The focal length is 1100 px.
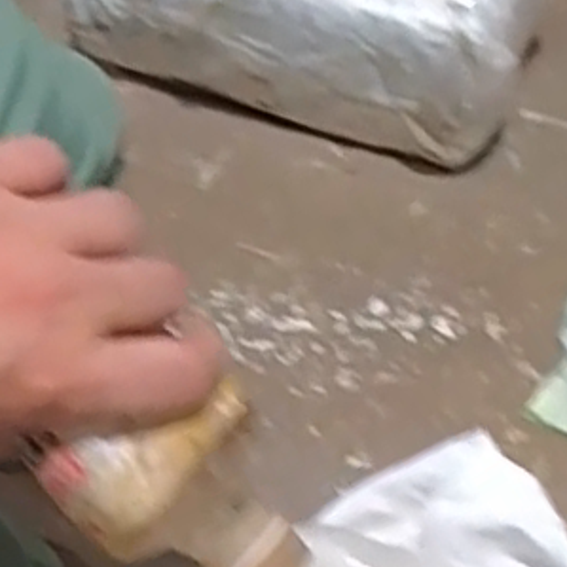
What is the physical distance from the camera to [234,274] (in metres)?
0.564

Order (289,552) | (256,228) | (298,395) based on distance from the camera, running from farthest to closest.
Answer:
(256,228) → (298,395) → (289,552)

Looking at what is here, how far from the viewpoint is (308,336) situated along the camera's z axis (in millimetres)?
545

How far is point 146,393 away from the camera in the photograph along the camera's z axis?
0.980 ft

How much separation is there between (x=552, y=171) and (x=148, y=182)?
218mm

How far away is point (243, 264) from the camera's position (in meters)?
0.570

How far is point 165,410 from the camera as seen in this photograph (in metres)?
0.310

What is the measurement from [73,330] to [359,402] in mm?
254

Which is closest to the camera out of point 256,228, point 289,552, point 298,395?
point 289,552

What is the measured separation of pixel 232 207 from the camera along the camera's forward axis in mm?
598

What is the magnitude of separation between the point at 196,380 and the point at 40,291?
0.053 m

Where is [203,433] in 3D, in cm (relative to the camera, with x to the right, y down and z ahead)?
(-2.3, 4.3, 31.5)

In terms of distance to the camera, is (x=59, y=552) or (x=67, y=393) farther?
(x=59, y=552)

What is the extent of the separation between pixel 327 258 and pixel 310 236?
18 millimetres

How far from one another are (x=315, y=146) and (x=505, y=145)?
0.341 ft

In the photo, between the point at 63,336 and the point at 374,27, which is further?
the point at 374,27

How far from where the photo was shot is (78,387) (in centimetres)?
28.6

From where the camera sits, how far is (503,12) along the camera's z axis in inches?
21.77

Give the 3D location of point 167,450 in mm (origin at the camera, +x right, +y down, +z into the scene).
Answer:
(-33, 47, 308)

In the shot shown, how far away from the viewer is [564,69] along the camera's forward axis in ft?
2.115

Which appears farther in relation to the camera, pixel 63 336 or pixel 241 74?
pixel 241 74

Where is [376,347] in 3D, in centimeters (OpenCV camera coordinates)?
(4.5, 3.2, 53.8)

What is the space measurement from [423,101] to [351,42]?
0.152ft
